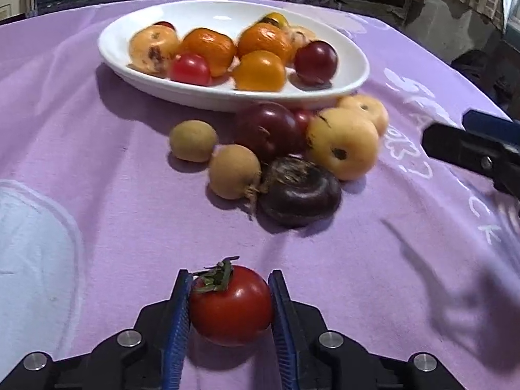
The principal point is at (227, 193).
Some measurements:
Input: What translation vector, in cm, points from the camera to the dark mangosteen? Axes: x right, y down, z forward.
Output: (3.4, -0.4, 15.6)
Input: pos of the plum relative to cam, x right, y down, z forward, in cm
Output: (2.1, -4.0, 17.2)
